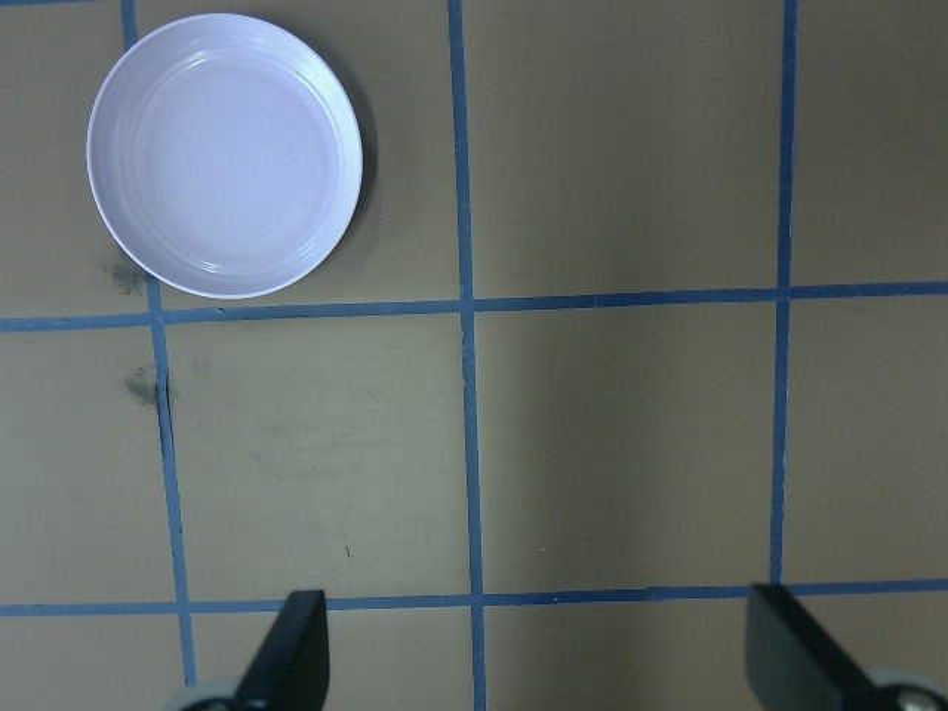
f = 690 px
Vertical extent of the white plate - 2.2 centimeters.
